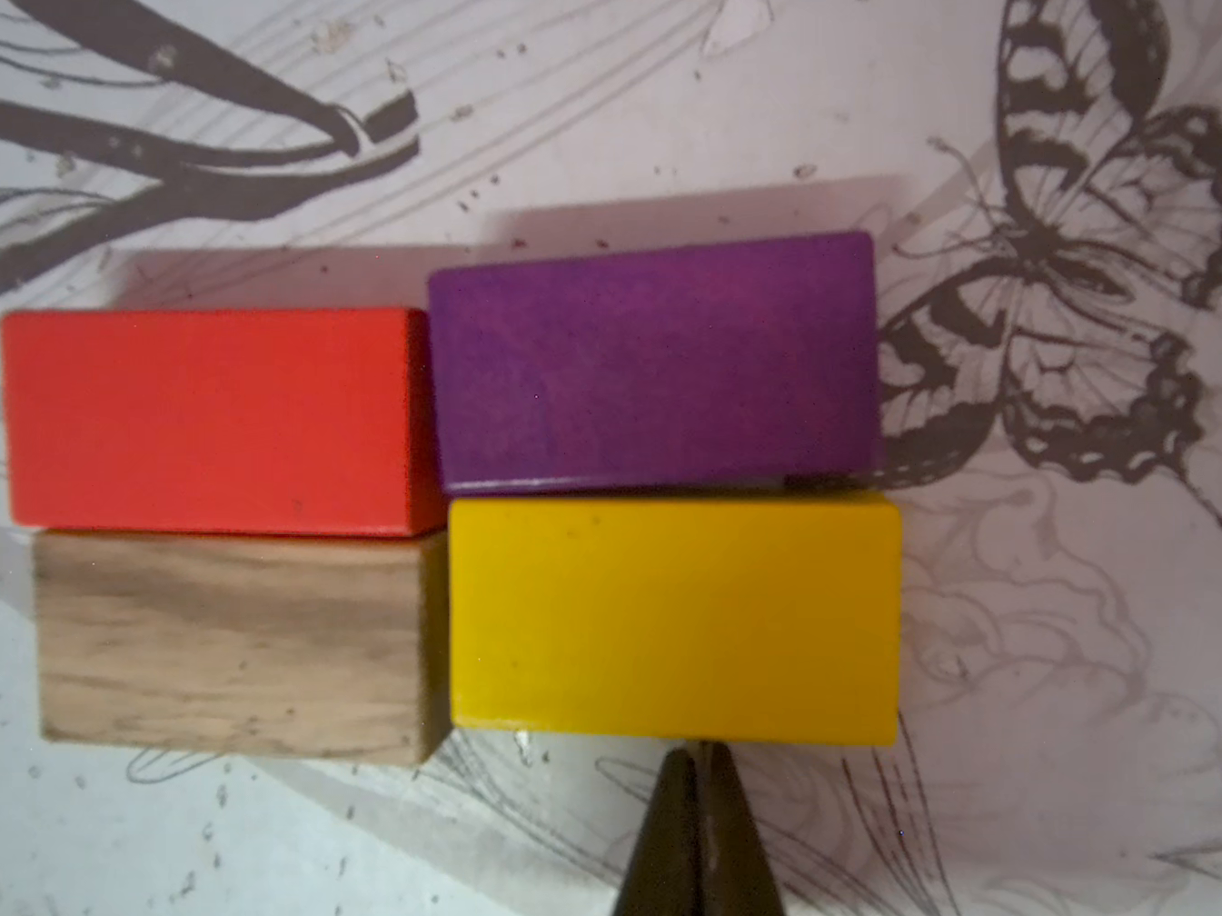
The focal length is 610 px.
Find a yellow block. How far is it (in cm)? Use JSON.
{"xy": [674, 619], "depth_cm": 8.1}
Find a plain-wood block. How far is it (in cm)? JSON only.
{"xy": [233, 647], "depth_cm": 8.8}
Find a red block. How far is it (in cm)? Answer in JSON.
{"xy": [213, 418], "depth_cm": 8.6}
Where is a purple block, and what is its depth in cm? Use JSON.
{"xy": [654, 362], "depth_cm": 8.1}
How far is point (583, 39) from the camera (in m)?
0.09
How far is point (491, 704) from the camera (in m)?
0.09
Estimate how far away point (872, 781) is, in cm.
9.7
